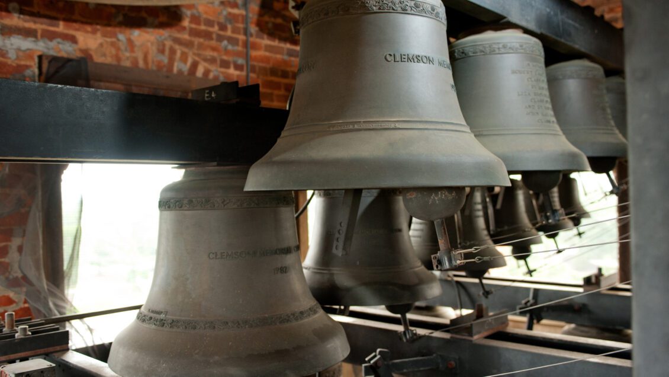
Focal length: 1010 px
Is the bronze bell at pixel column 512, row 102 or the red brick at pixel column 41, row 21 the larger object?
When sizing up the red brick at pixel column 41, row 21 and the bronze bell at pixel column 512, row 102, the larger one is the bronze bell.
how far away is the bronze bell at pixel column 512, row 102 from the camera in this shot
The distance from the camera to the bronze bell at pixel column 512, row 102 is 3.31 meters.
Tell me which of the metal rod at pixel column 87, row 314 and the red brick at pixel column 41, row 21 is more distant from the lens.
Of the metal rod at pixel column 87, row 314 and the red brick at pixel column 41, row 21, the one sitting further away is the red brick.
Determine whether the metal rod at pixel column 87, row 314 is narrower than 0.03 meters.
yes
